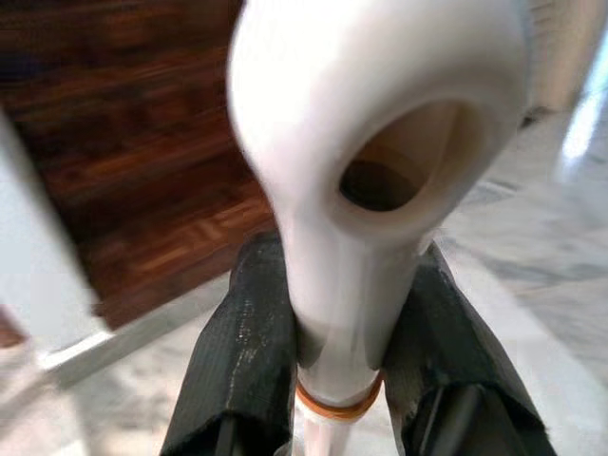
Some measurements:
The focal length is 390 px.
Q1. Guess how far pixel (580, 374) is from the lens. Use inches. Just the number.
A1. 32.6

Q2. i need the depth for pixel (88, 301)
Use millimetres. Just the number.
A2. 839

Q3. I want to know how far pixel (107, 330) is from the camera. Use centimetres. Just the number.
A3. 88.7

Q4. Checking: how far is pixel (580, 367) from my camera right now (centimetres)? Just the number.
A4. 84.0

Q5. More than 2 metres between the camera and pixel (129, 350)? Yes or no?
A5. No.

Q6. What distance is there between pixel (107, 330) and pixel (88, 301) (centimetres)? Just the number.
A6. 9.0

